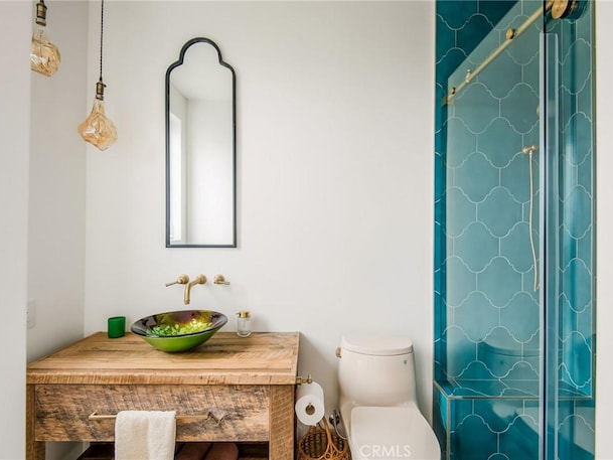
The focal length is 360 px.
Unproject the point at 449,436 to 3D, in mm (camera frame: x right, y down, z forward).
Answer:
(597, 862, 1508)

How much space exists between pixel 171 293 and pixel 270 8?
4.64 ft

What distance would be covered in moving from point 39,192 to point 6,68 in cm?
111

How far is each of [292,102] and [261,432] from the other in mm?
1361

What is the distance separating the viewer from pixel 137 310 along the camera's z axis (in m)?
1.72

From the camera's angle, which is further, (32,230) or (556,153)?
(32,230)

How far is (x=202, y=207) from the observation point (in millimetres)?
1697

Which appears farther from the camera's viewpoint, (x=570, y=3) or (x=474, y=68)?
(x=474, y=68)

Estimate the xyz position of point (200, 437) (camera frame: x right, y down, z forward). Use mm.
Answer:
(-347, 681, 1196)

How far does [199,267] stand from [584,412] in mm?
1460

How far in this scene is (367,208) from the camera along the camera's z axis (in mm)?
1695

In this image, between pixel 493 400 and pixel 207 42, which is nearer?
pixel 493 400

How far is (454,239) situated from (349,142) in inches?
25.4

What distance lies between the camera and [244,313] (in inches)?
63.4

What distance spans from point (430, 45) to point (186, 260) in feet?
5.00

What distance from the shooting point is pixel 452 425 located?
1504 millimetres

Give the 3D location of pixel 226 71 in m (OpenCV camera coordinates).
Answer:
(-0.37, -0.73, 1.69)

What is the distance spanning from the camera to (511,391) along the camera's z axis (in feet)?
4.19

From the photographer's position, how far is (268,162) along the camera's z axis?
1700 millimetres

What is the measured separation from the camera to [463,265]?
156 centimetres

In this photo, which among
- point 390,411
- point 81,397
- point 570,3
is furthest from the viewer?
point 390,411

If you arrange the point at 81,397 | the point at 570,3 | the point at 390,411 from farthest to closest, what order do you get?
the point at 390,411 → the point at 81,397 → the point at 570,3

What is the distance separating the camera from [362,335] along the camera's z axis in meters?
1.67
